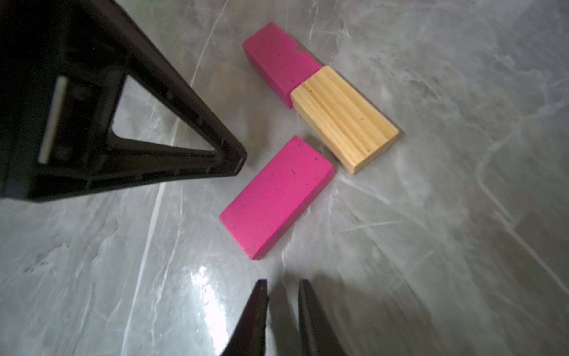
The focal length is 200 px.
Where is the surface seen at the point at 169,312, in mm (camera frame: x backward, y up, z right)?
(-110, -70, -62)

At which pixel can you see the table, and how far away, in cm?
[445,246], 9.3 cm

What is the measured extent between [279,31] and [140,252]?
167mm

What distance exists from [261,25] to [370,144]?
142 millimetres

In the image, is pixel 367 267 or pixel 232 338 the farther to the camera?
pixel 367 267

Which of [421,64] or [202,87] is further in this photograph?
[202,87]

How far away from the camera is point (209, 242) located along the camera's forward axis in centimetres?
11.8

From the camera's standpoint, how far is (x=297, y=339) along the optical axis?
94 mm

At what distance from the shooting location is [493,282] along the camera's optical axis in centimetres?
8.5

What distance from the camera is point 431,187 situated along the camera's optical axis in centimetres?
10.2

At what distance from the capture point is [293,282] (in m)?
0.10

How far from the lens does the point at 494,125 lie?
4.15 inches

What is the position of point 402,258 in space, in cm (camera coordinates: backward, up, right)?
(-9.5, -3.6, 5.7)

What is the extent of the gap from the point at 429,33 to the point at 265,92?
0.379 ft

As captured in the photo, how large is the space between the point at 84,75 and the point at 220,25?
162mm

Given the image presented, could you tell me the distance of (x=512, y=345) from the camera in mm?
78

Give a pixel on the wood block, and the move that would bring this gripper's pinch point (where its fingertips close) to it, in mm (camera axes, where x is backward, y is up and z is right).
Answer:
(345, 120), offset (-14, 80, 33)

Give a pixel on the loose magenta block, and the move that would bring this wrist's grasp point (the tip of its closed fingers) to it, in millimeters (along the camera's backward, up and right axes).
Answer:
(276,196), offset (-7, 42, -4)

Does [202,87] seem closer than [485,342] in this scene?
No

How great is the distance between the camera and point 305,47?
152mm
